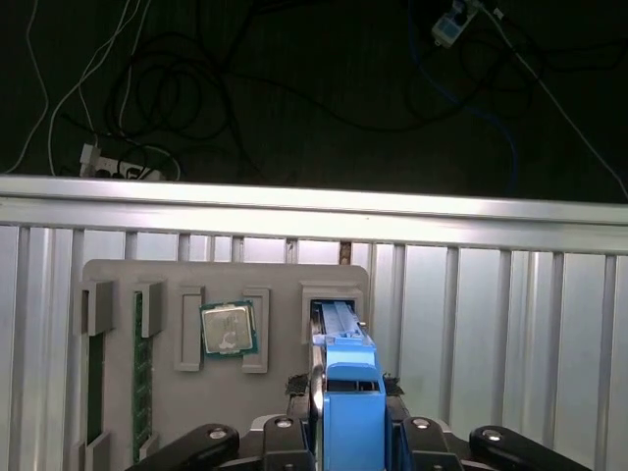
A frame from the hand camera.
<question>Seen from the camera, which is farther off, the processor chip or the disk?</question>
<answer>Farther: the processor chip</answer>
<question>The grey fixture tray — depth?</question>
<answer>The camera is 27.3cm from the grey fixture tray.</answer>
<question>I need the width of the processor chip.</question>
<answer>Looks like 3.8cm.</answer>
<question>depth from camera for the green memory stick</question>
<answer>Roughly 26.7cm from the viewpoint.</answer>
